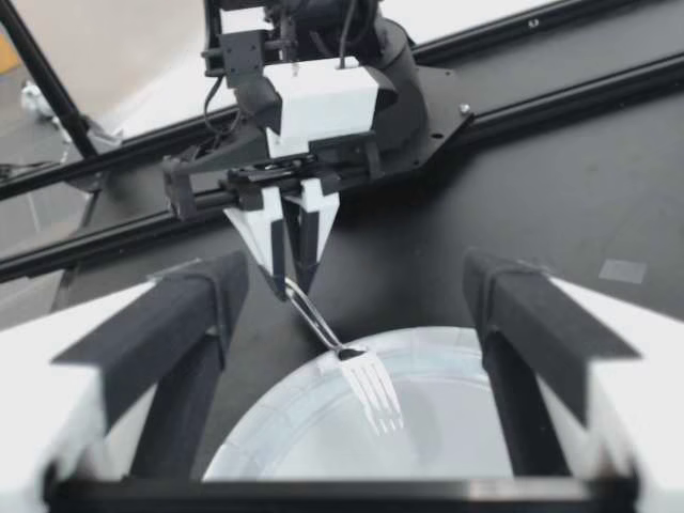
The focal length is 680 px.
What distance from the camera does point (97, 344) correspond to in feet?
0.247

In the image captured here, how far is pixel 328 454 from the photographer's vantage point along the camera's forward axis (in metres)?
0.420

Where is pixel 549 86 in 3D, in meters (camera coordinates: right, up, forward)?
(0.204, 0.174, 0.657)

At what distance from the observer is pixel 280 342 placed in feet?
1.678

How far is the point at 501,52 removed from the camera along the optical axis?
733 mm

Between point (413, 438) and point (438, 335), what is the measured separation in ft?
0.228

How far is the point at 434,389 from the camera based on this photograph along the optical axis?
430 mm

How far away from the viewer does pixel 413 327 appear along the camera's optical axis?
483 mm

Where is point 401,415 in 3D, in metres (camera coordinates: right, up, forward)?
(0.039, -0.093, 0.424)

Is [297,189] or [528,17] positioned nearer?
[297,189]

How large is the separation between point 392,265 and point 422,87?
0.746 ft

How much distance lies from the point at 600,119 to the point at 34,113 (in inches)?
110.57

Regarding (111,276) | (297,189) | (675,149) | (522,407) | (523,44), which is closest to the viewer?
(522,407)

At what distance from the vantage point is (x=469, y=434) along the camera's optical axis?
1.316 ft

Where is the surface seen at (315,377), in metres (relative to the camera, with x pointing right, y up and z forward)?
(-0.015, -0.074, 0.449)

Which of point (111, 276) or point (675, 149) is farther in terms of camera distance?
point (111, 276)

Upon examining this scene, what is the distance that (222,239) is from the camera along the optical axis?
63.4 centimetres

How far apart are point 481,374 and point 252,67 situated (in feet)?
0.769

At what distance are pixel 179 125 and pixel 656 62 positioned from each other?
1.670 feet

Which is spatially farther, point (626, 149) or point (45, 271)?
point (45, 271)

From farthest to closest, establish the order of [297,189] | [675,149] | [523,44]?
[523,44]
[675,149]
[297,189]

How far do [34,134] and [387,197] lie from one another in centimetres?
262.9

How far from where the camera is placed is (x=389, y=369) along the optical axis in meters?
0.443
